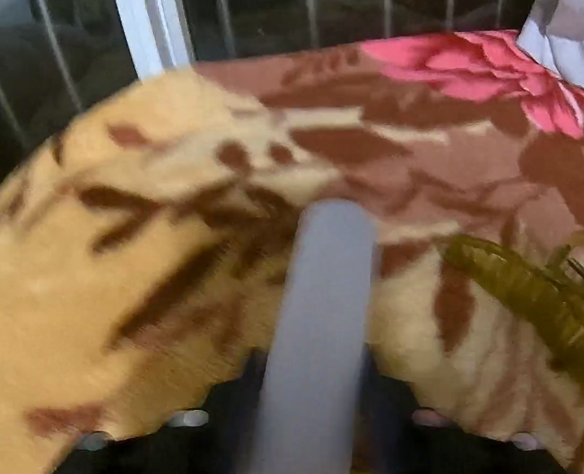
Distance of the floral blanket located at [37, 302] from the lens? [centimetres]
14.6 centimetres
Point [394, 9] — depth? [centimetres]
37.5 centimetres
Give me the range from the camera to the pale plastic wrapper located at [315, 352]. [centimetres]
10.0 centimetres
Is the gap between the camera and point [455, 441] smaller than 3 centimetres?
no
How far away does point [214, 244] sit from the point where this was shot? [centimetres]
15.9 centimetres
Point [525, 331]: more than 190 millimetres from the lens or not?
no
